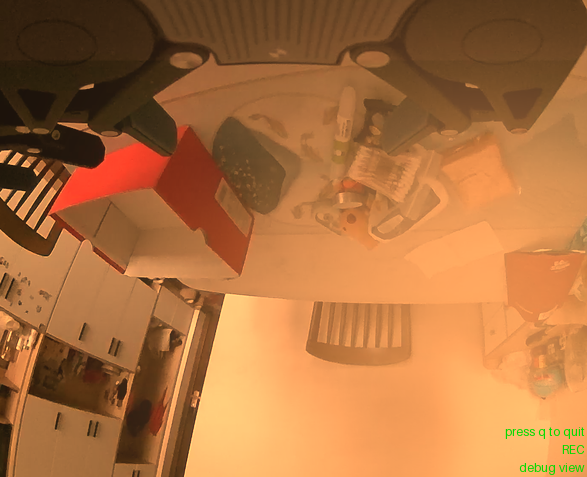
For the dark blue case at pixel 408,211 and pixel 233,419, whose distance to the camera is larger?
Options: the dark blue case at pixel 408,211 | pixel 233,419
pixel 233,419
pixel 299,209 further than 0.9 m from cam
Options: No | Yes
No
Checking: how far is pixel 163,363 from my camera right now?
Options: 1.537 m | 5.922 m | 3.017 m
3.017 m
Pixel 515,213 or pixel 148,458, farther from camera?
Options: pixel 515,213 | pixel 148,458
pixel 148,458
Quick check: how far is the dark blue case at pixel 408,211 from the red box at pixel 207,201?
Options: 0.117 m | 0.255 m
0.255 m
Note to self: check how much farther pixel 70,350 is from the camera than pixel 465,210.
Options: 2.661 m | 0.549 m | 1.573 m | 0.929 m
1.573 m
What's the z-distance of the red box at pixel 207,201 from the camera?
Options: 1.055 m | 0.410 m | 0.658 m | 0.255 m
0.410 m
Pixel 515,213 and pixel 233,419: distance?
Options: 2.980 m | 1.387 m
1.387 m
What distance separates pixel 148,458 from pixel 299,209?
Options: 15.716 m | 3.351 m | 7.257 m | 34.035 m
3.351 m
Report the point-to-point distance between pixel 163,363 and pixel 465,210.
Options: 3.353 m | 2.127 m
3.353 m
